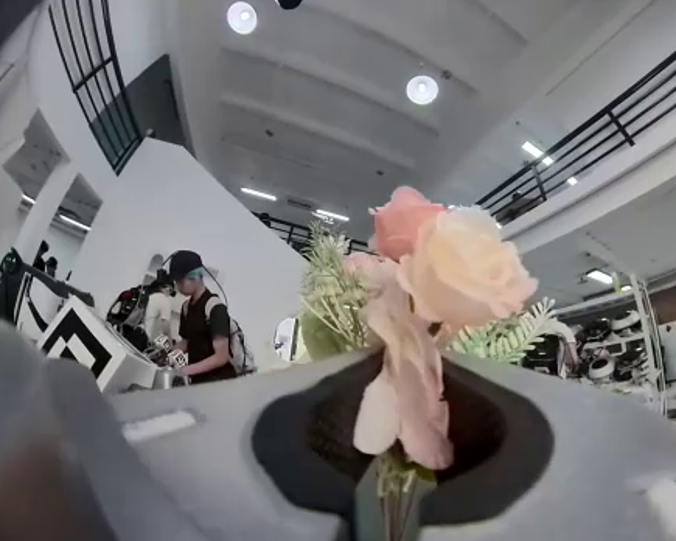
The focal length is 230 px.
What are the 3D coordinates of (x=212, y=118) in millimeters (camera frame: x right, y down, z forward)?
(-3697, -3916, 5640)

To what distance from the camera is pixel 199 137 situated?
5.637 metres

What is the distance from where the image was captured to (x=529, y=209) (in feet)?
8.661

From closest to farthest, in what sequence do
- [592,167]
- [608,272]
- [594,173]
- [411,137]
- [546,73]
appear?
1. [594,173]
2. [592,167]
3. [546,73]
4. [608,272]
5. [411,137]

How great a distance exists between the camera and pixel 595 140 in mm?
1498

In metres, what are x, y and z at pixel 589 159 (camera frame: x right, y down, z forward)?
(3.085, -1.326, 1.643)

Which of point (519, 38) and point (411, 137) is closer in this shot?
point (519, 38)

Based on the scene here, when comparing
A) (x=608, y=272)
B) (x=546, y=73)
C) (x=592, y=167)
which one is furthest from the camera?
(x=608, y=272)

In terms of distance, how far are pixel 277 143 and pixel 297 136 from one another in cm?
76.1

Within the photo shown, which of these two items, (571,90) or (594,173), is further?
(571,90)

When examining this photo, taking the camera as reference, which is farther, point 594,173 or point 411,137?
point 411,137

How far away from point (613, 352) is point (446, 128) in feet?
18.577

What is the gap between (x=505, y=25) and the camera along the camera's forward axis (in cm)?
211.7

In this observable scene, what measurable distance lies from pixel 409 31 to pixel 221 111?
531.5 cm

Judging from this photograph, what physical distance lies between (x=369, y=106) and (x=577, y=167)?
473.0 cm

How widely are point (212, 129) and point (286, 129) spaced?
2.228 metres

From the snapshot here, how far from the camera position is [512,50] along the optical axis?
8.128ft

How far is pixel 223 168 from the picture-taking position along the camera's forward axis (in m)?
7.896

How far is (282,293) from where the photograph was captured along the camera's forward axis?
3.425m

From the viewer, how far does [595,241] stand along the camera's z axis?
1.951 metres

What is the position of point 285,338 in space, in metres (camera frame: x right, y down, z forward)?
(-0.728, 0.913, 3.295)

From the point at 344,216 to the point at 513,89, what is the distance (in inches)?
274.27

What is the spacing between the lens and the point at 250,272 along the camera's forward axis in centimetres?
334.7
